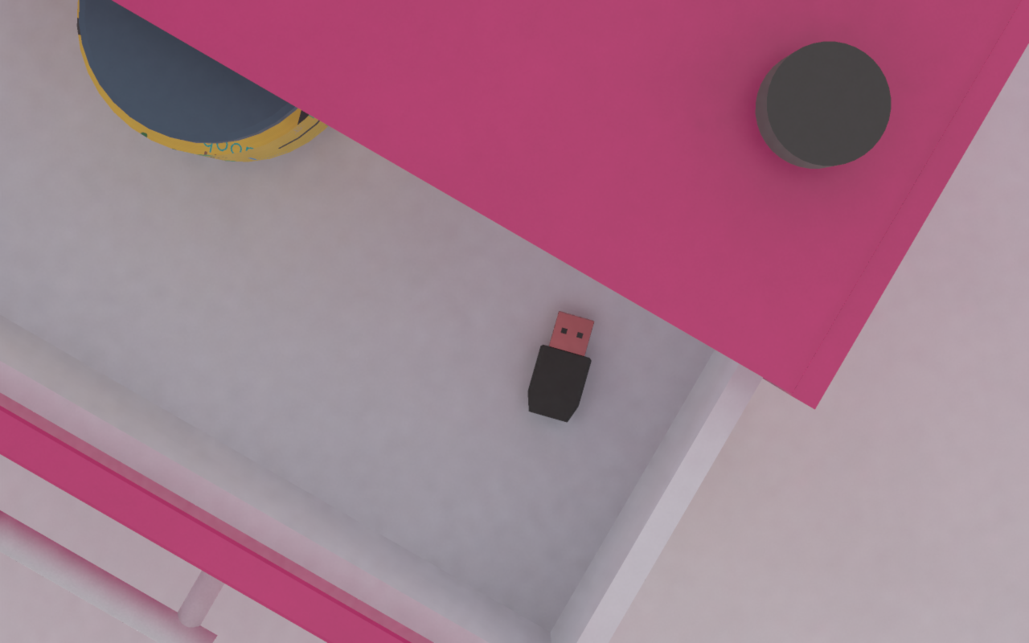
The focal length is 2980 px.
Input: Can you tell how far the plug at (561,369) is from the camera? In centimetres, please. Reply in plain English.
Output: The distance between the camera and the plug at (561,369) comes out to 96.1 cm.
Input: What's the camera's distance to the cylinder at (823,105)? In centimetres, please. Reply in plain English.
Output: The camera sees the cylinder at (823,105) at a depth of 79.1 cm.
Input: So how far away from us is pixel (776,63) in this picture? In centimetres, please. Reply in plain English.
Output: Pixel (776,63) lies at roughly 82.8 cm from the camera.
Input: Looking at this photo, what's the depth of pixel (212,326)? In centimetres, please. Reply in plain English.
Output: In this image, the depth of pixel (212,326) is roughly 96.8 cm.
